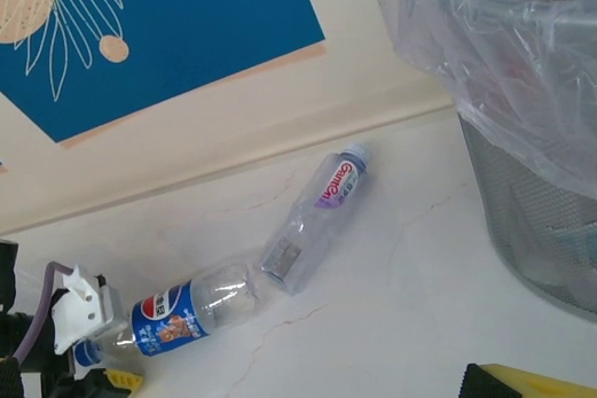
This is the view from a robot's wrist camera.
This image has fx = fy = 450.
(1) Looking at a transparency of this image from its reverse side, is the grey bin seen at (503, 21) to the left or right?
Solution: Left.
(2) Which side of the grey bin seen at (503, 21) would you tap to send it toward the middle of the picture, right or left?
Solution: Right.
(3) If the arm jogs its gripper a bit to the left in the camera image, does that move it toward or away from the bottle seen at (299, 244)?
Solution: Away from.
